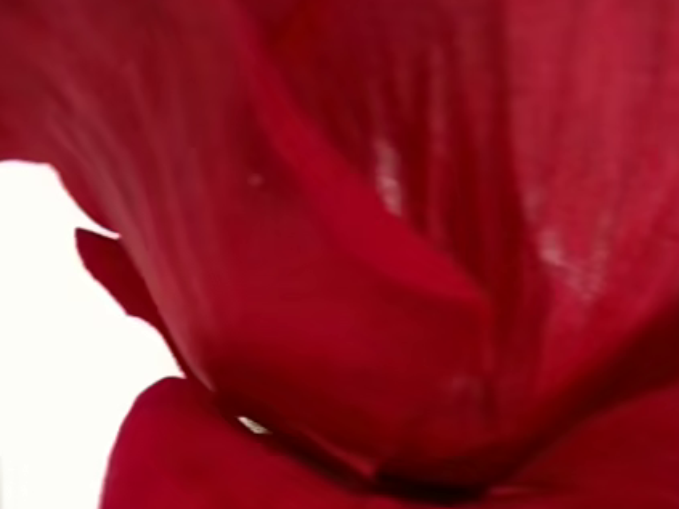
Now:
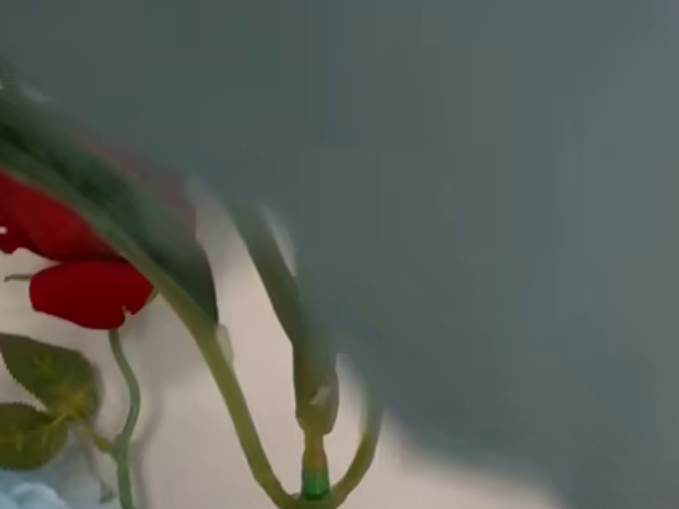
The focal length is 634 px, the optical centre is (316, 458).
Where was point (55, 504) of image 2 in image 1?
out of view
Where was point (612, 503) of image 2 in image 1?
out of view
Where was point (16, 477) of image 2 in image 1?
out of view
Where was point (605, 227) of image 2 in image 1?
out of view
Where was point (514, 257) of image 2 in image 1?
out of view
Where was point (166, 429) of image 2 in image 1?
out of view
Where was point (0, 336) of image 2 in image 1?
out of view
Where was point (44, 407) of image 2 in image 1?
out of view
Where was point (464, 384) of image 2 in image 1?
out of view
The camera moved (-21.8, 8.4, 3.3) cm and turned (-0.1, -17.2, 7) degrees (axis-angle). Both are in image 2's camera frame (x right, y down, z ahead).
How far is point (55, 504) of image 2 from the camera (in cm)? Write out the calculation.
In image 1: out of view, so can't triangulate
Depth by eye ≈ 24.7 cm
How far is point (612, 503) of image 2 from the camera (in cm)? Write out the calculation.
In image 1: out of view, so can't triangulate
Depth by eye ≈ 26.7 cm
